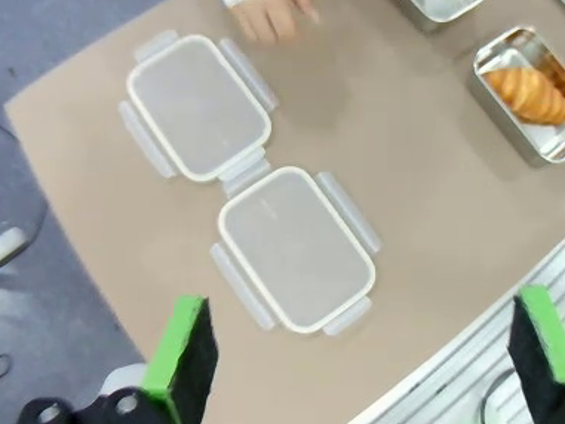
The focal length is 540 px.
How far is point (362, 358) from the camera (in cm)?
61.5
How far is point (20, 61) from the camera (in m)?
1.530
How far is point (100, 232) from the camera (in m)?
0.605
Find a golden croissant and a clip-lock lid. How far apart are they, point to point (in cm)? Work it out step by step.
Golden croissant: at (522, 88), depth ≈ 71.3 cm
Clip-lock lid: at (190, 97), depth ≈ 66.9 cm
Gap across the image ≈ 44.2 cm
Depth gap = 71.3 − 66.9 = 4.4 cm
Distance = √(gap across the image² + depth gap²) = √(44.2² + 4.4²) = 44.4 cm
